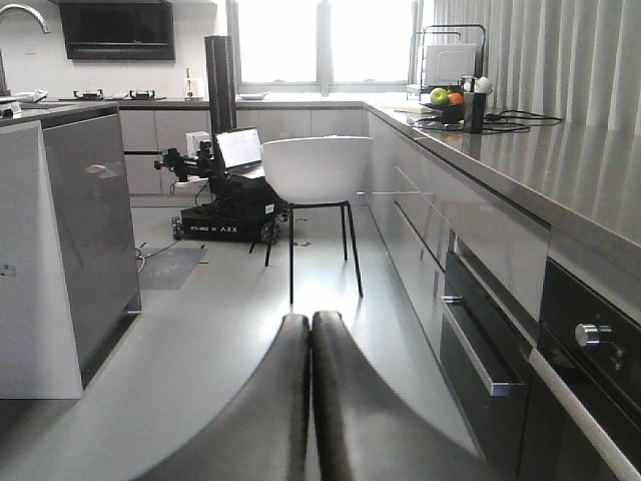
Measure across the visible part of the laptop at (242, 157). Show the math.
Real span ≈ 31.1 cm
Edges: (235, 129), (247, 176)
Span in pixels = √((247 - 235)² + (176 - 129)²) = 49 px
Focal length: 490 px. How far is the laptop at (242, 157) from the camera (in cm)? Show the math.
Depth = focal length × real span / span in pixels = 490 × 31.1 / 49 = 311.0 cm
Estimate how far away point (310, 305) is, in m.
2.301
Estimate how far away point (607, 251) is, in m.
0.675
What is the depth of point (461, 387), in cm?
143.4
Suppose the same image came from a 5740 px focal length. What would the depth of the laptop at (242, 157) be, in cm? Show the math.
Depth = focal length × real span / span in pixels = 5740 × 31.1 / 49 = 3643.1 cm
